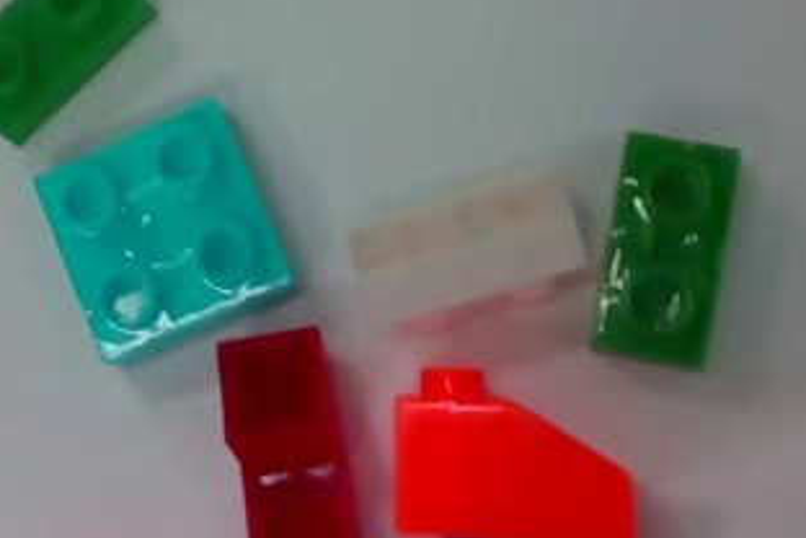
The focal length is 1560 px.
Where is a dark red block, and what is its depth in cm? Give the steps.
Location: (295, 505)
Endpoints: (247, 518), (354, 502)
Apparent span = sqrt((354 - 247)**2 + (518 - 502)**2) = 108 px
Actual span ~ 1.5 cm
Distance = focal length * actual span / apparent span = 1560 * 1.5 / 108 = 21.7 cm
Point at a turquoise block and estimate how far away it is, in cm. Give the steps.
Location: (166, 228)
Endpoints: (68, 276), (263, 188)
Apparent span = sqrt((263 - 68)**2 + (276 - 188)**2) = 214 px
Actual span ~ 3.2 cm
Distance = focal length * actual span / apparent span = 1560 * 3.2 / 214 = 23.3 cm
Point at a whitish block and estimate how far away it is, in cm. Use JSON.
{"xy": [468, 247], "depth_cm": 22.1}
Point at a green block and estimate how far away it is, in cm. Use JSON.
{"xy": [52, 40], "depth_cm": 24.4}
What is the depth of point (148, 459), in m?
0.236
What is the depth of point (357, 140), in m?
0.240
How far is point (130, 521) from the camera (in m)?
0.234
